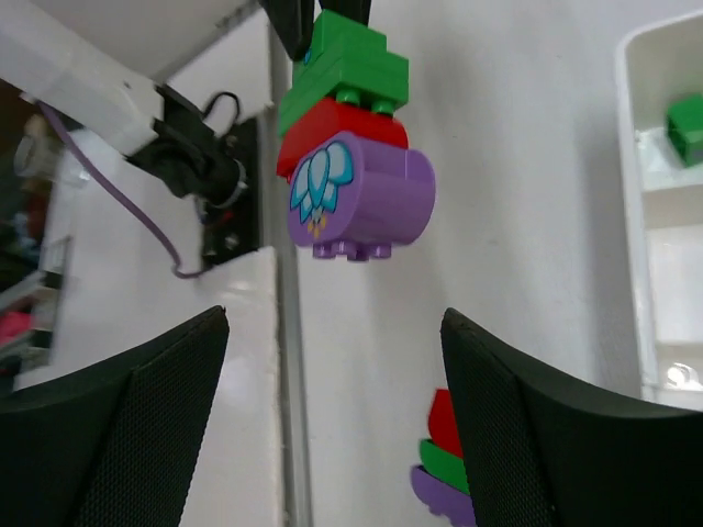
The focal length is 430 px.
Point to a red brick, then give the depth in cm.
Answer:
(335, 130), 15.8 cm

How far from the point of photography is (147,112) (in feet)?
1.327

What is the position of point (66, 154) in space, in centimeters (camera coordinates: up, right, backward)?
(23.8, -58.6, -87.4)

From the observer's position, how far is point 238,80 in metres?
0.618

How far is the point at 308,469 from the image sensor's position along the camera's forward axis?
391 mm

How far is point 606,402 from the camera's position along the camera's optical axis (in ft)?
0.236

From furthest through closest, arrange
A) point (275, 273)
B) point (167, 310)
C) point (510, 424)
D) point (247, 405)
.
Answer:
1. point (167, 310)
2. point (275, 273)
3. point (247, 405)
4. point (510, 424)

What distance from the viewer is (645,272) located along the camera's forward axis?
211mm

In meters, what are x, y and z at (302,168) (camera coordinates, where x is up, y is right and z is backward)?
(0.041, -0.020, -0.175)

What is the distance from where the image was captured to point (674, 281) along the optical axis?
0.905 ft

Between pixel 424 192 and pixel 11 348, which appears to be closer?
pixel 424 192

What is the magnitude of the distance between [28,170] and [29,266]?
158.7 cm

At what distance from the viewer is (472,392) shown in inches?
4.36

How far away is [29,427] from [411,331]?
1.083 feet

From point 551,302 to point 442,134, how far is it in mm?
190

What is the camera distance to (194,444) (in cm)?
12.0

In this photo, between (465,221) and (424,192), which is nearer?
(424,192)

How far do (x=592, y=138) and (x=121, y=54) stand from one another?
0.756 m
